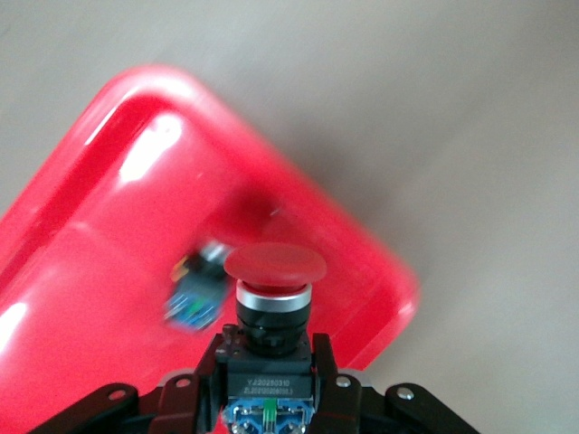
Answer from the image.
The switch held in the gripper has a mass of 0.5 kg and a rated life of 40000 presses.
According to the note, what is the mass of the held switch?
The held switch has a mass of 0.5 kg.

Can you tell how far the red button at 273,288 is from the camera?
Roughly 5.3 inches.

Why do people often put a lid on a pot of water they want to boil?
A lid keeps heat in, so the water boils sooner.

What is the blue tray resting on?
The tray isn't blue; it's red, on a grey surface.

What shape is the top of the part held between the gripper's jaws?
Round, like a mushroom cap.

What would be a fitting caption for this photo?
Gripper holding a push-button switch over a tray

